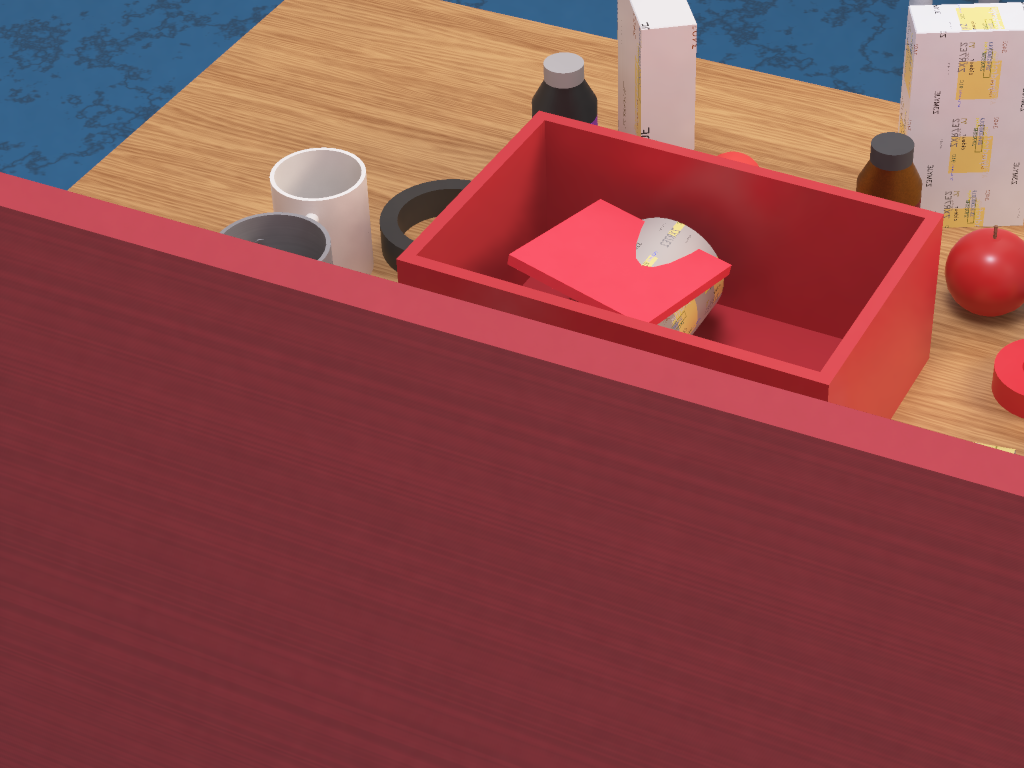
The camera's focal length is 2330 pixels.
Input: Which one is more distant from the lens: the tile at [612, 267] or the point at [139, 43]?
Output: point at [139, 43]
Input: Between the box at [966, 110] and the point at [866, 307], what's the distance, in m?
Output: 0.28
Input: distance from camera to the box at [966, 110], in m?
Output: 1.66
